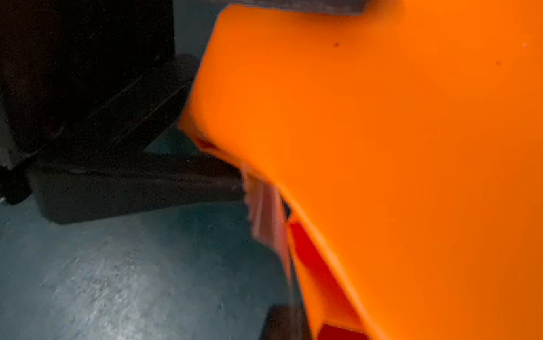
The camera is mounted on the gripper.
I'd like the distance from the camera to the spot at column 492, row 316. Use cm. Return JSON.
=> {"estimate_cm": 7.6}
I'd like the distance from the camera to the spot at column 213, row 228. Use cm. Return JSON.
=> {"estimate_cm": 17.8}
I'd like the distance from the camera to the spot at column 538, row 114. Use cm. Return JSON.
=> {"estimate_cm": 8.2}
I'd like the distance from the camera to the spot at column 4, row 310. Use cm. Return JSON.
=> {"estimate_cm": 19.2}
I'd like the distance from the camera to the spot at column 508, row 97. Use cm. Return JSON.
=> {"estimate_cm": 8.4}
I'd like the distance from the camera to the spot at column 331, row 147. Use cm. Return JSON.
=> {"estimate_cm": 9.2}
